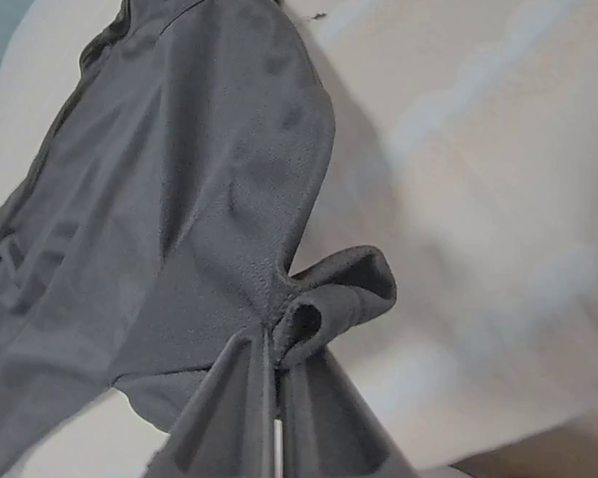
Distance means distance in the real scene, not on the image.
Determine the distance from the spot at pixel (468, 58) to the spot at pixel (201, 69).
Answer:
5.8 inches
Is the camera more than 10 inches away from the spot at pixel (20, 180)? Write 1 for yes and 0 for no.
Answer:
1
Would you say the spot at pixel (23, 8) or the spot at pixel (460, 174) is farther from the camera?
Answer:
the spot at pixel (23, 8)
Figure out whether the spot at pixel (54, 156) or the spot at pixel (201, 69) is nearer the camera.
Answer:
the spot at pixel (201, 69)
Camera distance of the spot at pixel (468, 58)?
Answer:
5.2 inches
